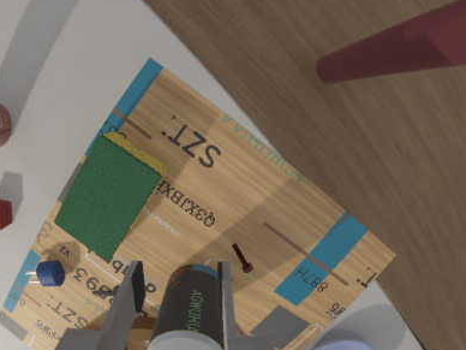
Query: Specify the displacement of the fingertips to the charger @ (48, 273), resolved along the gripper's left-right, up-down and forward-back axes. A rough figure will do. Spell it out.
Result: left: seventeen centimetres, down: ten centimetres, forward: sixteen centimetres
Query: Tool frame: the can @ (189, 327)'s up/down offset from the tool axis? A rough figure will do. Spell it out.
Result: down: nine centimetres
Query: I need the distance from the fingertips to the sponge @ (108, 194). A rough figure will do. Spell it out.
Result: seventeen centimetres
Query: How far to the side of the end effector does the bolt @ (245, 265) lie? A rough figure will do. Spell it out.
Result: right: five centimetres
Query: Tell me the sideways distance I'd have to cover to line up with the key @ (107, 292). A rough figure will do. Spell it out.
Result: left: eleven centimetres
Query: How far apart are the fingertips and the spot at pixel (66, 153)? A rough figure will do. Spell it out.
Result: twenty-four centimetres
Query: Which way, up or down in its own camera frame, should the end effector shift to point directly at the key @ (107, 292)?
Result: down
